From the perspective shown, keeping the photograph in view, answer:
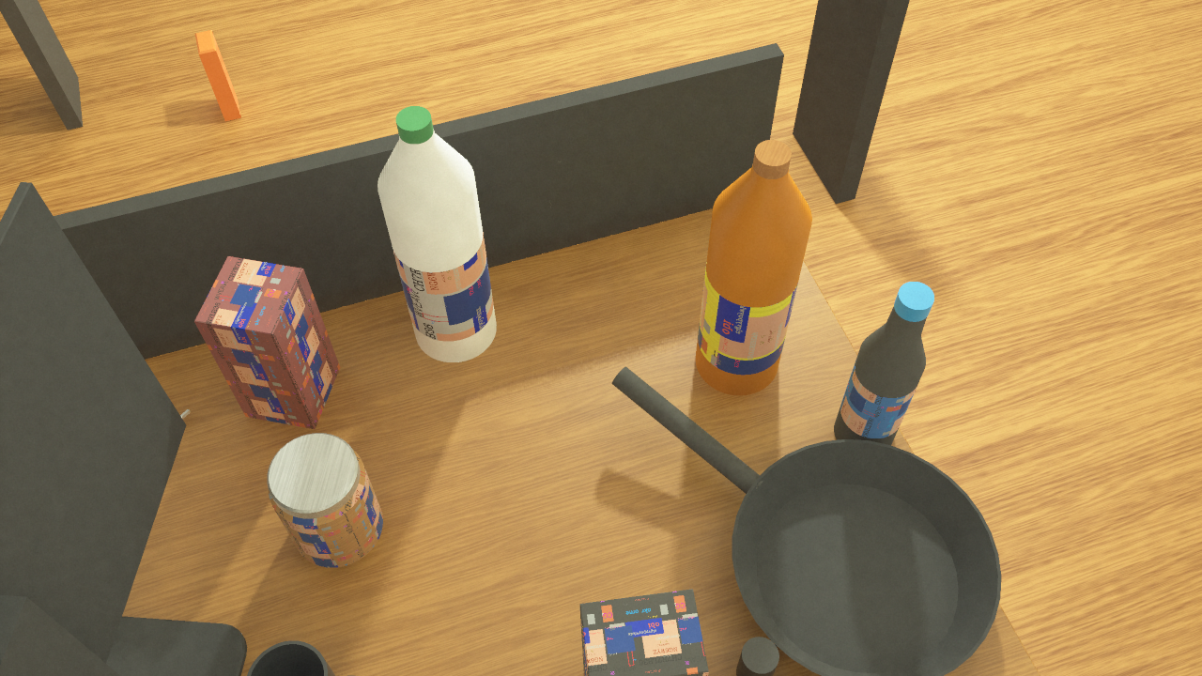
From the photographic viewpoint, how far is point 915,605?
99.7cm

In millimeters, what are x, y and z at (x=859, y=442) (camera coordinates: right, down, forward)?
(249, 101, 1047)

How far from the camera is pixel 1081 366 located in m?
2.19

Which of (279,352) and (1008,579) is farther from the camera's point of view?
(1008,579)

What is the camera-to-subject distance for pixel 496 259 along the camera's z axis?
1270mm

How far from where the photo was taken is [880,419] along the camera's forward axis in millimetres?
1024

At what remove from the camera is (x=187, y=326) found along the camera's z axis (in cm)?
118.8

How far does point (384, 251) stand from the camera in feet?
3.92

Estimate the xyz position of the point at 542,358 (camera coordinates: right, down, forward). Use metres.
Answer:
(-0.062, 0.021, 1.158)

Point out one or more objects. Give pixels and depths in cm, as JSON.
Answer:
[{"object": "bottle", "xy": [438, 240], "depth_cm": 99.2}, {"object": "pan", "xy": [853, 552], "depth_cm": 102.6}]

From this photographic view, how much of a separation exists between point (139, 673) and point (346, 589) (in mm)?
188

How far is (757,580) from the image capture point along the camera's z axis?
3.312ft

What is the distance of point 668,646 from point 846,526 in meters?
0.30

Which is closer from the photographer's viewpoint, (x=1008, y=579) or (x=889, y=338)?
(x=889, y=338)

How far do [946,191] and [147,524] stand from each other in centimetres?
197.6

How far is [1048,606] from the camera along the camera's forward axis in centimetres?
190.6

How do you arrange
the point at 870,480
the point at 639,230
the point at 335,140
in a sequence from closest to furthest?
1. the point at 870,480
2. the point at 639,230
3. the point at 335,140

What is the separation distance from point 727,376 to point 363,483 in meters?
0.38
